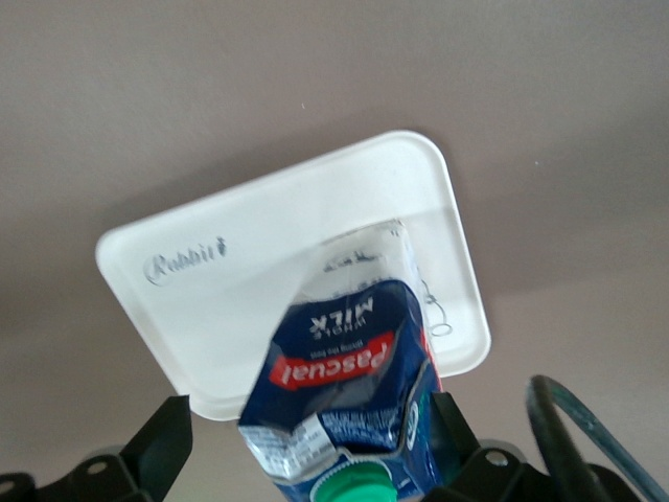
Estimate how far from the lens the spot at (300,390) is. Looks like 163 mm.
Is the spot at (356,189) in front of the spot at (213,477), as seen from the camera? yes
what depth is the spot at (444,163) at About 296 mm.
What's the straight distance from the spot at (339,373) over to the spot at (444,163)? 191 mm or so.
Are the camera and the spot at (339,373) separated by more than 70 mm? yes
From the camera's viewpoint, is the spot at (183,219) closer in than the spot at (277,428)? no
